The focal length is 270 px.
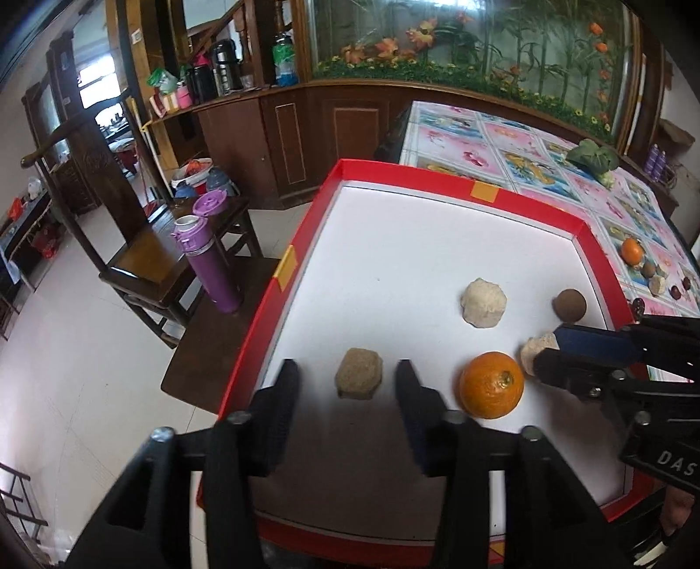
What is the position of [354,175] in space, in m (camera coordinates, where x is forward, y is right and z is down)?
(0.227, 0.006, -0.108)

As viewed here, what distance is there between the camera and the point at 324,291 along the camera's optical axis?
0.529 feet

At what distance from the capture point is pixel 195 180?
1273 millimetres

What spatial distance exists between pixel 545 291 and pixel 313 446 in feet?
0.622

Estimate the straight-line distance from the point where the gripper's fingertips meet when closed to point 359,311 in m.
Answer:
0.035

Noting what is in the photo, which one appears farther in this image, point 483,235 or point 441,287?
point 483,235

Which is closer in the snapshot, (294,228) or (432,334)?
(432,334)

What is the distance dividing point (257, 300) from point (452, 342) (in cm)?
44.4

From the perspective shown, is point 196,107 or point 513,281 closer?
point 513,281

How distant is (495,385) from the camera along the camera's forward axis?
0.099 metres

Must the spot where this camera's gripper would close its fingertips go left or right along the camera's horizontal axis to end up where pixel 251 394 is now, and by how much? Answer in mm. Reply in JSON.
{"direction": "left", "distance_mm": 44}

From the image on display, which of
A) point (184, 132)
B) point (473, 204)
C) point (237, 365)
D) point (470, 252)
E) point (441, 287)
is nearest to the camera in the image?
point (237, 365)

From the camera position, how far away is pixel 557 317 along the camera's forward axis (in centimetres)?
15.0

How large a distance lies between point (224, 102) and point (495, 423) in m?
1.530

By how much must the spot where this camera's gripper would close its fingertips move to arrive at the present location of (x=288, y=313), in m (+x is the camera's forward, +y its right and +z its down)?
(0.021, -0.034, -0.025)

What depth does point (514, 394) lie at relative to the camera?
0.097 m

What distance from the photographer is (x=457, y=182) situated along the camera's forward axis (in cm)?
21.0

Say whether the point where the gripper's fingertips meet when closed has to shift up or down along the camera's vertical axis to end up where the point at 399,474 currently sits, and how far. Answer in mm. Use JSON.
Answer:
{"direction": "down", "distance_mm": 46}

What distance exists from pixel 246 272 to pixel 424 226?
0.460 m

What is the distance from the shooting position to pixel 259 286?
0.538 metres

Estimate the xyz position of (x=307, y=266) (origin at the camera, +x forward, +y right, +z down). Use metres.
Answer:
(0.173, -0.026, -0.019)

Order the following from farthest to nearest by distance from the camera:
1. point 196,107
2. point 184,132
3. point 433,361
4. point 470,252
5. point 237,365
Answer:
point 184,132, point 196,107, point 470,252, point 433,361, point 237,365

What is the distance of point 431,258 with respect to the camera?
179mm

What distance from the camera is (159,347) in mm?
965

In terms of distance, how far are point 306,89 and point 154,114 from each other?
1008mm

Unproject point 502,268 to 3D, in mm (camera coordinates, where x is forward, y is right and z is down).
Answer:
(176, 115, -20)

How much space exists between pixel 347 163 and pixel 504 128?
474 mm
